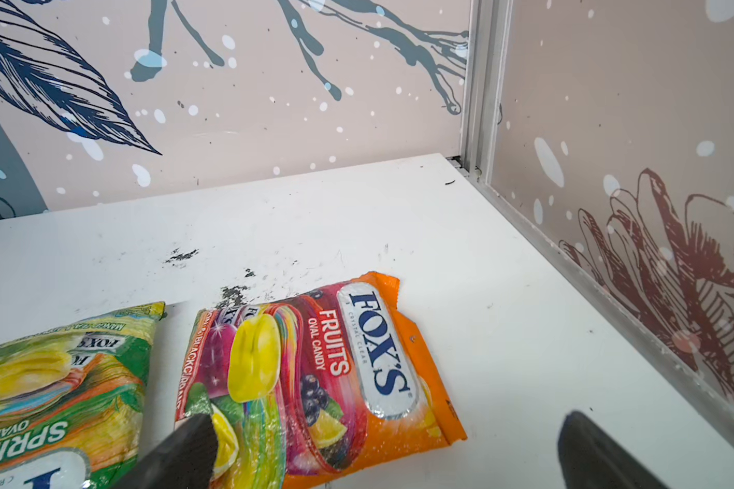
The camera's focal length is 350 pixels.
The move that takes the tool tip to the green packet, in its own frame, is 18.7 centimeters left, 7.9 centimeters down and 4.9 centimeters forward.
